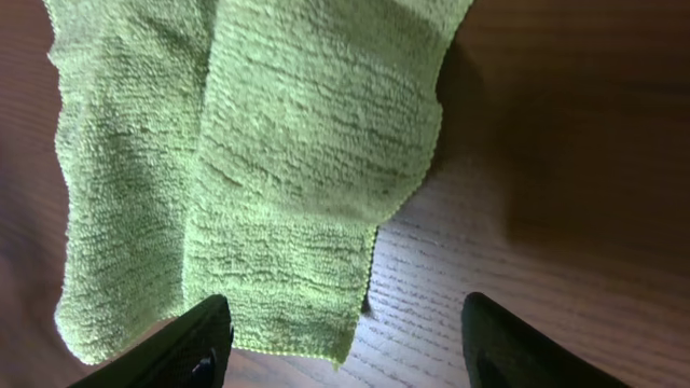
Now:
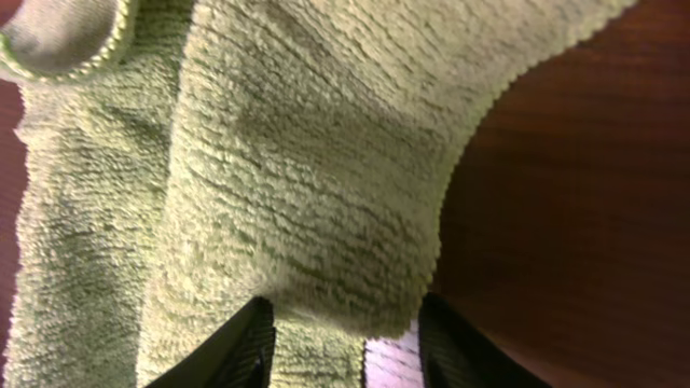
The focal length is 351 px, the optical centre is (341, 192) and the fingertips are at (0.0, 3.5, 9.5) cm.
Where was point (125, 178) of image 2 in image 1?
[159, 83]
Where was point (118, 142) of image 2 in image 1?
[152, 50]
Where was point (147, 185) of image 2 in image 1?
[178, 90]
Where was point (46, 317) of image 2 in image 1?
[98, 203]
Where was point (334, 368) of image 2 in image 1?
[351, 244]
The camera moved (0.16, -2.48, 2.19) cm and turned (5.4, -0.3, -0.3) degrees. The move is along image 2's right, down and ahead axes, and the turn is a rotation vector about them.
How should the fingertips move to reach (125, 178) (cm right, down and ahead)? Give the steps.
In image 1: (159, 83)
Lens distortion: small
Corrected for the turn = (159, 83) rotated by (-5.4, 0.3, 0.3) degrees = (166, 118)
Disparity in y = 118 − 178 = -60 px
Pixels from centre = 118 − 192 = -74 px
Depth = (focal length × move down − pixels from centre × move ahead) ÷ disparity = (351 × (-2.48) − (-74) × 2.19) ÷ (-60) = (-870.48 − (-162.06)) ÷ (-60) = -708.42 ÷ (-60) = 11.8 cm
Right of the camera = (x − centre x) × depth ÷ focal length = (125 − 341) × 11.8 ÷ 351 = -7.3 cm
Down from the camera = (y − centre y) × depth ÷ focal length = (178 − 192) × 11.8 ÷ 351 = -0.5 cm
From the fingertips = (right, down, depth) − fingertips = (-7.3, -0.5, 11.8) − (0.0, 3.5, 9.5) = (-7.3, -4.0, 2.3) cm
Between the fingers? no
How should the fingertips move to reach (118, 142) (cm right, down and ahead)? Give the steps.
In image 1: (152, 50)
Lens distortion: small
Corrected for the turn = (152, 50) rotated by (-5.4, 0.3, 0.3) degrees = (161, 87)
Disparity in y = 87 − 142 = -55 px
Pixels from centre = 87 − 192 = -105 px
Depth = (focal length × move down − pixels from centre × move ahead) ÷ disparity = (351 × (-2.48) − (-105) × 2.19) ÷ (-55) = (-870.48 − (-229.95)) ÷ (-55) = -640.53 ÷ (-55) = 11.6 cm
Right of the camera = (x − centre x) × depth ÷ focal length = (118 − 341) × 11.6 ÷ 351 = -7.4 cm
Down from the camera = (y − centre y) × depth ÷ focal length = (142 − 192) × 11.6 ÷ 351 = -1.7 cm
From the fingertips = (right, down, depth) − fingertips = (-7.4, -1.7, 11.6) − (0.0, 3.5, 9.5) = (-7.4, -5.2, 2.1) cm
Between the fingers? no
